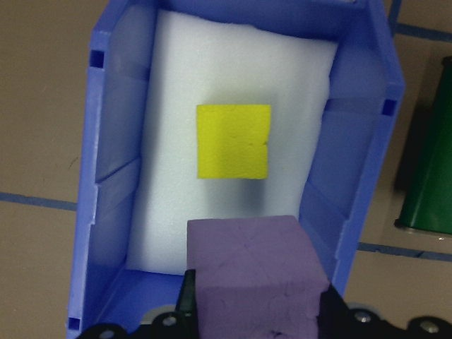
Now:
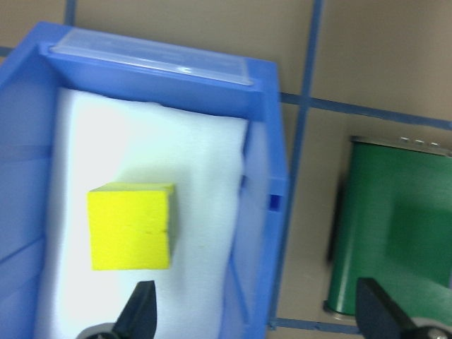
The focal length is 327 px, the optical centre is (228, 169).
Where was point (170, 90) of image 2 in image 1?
[268, 9]
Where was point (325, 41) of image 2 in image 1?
out of view
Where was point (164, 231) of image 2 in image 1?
[265, 143]
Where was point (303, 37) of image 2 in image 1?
out of view
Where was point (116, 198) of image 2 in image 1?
[225, 112]
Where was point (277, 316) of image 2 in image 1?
hidden
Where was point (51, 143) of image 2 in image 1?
[147, 64]
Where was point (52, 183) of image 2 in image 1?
[148, 103]
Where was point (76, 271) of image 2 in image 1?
[170, 186]
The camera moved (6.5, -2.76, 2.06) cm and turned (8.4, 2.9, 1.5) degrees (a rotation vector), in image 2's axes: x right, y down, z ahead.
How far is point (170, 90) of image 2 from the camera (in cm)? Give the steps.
Same point in image 1: (268, 9)
Lens distortion: small
Corrected for the turn = (268, 9) rotated by (-8.4, -2.9, -1.5) degrees = (246, 65)
Shift in x = 246 − 170 = 76 px
Pixels from centre = 246 − 228 = 18 px
Depth = (focal length × move right − pixels from centre × move ahead) ÷ shift = (327 × 6.5 − 18 × 2.06) ÷ 76 = (2125.5 − 37.08) ÷ 76 = 2088.42 ÷ 76 = 27.5 cm
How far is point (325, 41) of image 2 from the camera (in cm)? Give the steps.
Same point in image 1: out of view, so can't triangulate
Depth by eye ≈ 33.1 cm
